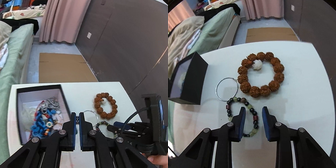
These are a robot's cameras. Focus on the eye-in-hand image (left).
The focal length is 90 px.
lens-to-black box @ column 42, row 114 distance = 16.7 centimeters.
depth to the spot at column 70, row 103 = 23.8 centimeters.
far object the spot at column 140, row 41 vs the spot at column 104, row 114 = The spot at column 140, row 41.
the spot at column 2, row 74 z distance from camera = 21.2 centimeters.
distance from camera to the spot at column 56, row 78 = 89.5 centimeters.
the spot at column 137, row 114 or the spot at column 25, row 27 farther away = The spot at column 25, row 27.
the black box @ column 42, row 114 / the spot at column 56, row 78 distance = 76.4 centimeters.
